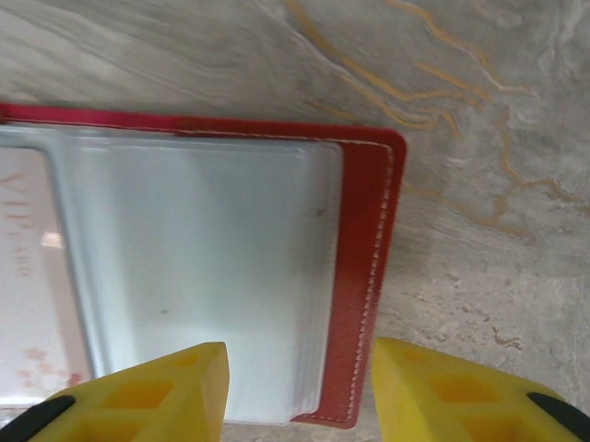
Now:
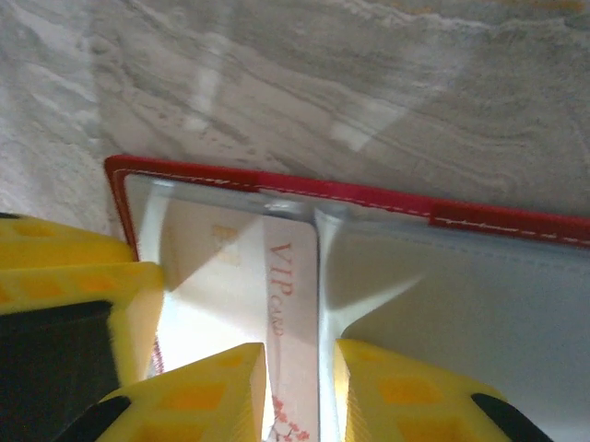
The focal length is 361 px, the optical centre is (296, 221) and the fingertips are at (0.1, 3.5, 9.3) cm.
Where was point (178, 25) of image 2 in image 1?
out of view
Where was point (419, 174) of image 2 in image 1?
[165, 99]
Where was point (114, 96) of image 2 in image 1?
out of view
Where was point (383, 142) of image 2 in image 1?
[128, 71]
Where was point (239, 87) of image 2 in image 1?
out of view
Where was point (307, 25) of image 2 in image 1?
out of view
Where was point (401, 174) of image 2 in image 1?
[150, 99]
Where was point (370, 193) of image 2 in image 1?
[125, 118]
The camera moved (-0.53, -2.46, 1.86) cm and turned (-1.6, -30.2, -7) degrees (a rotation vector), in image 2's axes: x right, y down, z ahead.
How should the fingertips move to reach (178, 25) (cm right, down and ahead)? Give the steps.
In image 1: out of view, so can't triangulate
Depth: about 8.7 cm
Right of the camera = (x - centre x) * depth / focal length = (178 - 296) * 8.7 / 361 = -2.8 cm
Down from the camera = (y - centre y) * depth / focal length = (25 - 221) * 8.7 / 361 = -4.7 cm
From the fingertips = (right, down, depth) - fingertips = (-2.8, -4.7, 8.7) - (0.1, 3.5, 9.3) = (-2.9, -8.2, -0.6) cm
Between the fingers? no
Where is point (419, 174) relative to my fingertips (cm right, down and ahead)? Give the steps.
In image 1: (165, 99)
Lens distortion: small
Without the rotation = (165, 99) rotated by (1.6, 30.2, 7) degrees = (377, 89)
Disparity in y = 89 - 174 = -85 px
Pixels from centre = 89 - 221 = -132 px
Depth = (focal length * move down - pixels from centre * move ahead) / disparity = (361 * (-2.46) - (-132) * 1.86) / (-85) = (-888.06 - (-245.52)) / (-85) = -642.54 / (-85) = 7.6 cm
Right of the camera = (x - centre x) * depth / focal length = (419 - 296) * 7.6 / 361 = 2.6 cm
Down from the camera = (y - centre y) * depth / focal length = (174 - 221) * 7.6 / 361 = -1.0 cm
From the fingertips = (right, down, depth) - fingertips = (2.6, -1.0, 7.6) - (0.1, 3.5, 9.3) = (2.5, -4.5, -1.7) cm
Between the fingers? no
